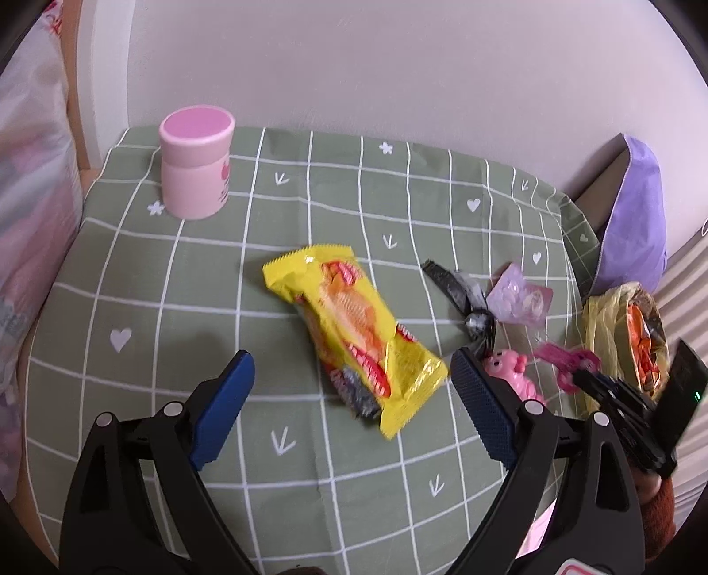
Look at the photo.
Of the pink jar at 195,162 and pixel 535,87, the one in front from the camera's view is the pink jar at 195,162.
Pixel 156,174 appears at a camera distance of 0.17 m.
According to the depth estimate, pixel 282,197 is 0.22 m from the camera.
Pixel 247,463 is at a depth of 0.12 m.
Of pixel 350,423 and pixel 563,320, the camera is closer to pixel 350,423.
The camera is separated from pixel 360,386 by 0.15 m.
